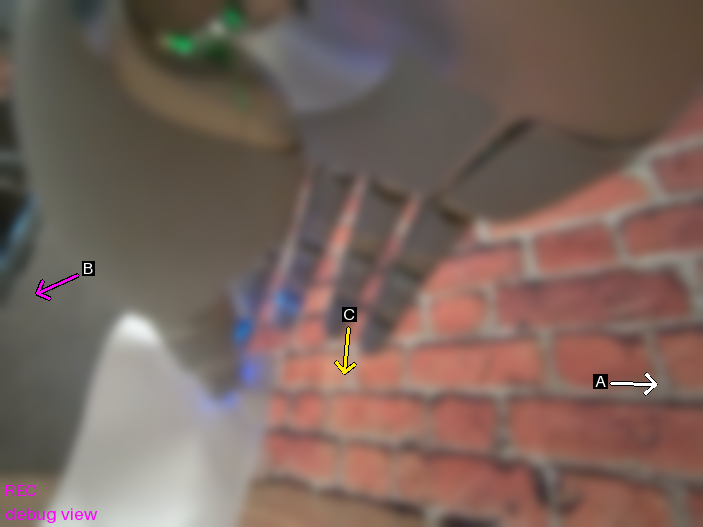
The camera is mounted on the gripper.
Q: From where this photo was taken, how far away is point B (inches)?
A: approx. 52.4in
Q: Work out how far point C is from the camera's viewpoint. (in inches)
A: approx. 23.2in
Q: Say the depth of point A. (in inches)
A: approx. 14.9in
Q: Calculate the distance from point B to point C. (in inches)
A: approx. 63.5in
